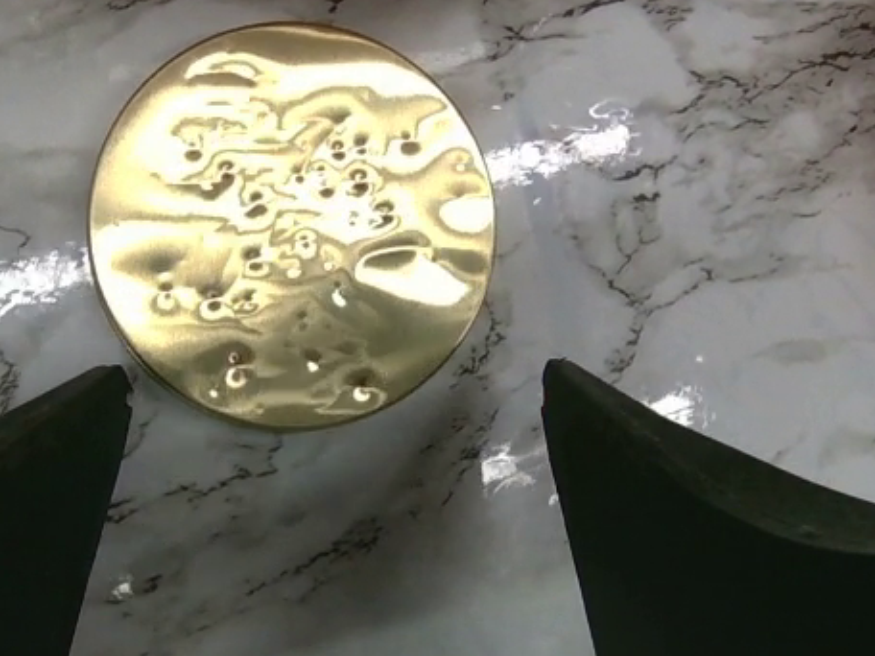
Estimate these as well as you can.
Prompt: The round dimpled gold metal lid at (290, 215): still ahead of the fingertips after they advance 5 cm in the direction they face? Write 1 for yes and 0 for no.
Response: 0

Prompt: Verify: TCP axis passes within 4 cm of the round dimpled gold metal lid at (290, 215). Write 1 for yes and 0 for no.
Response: 1

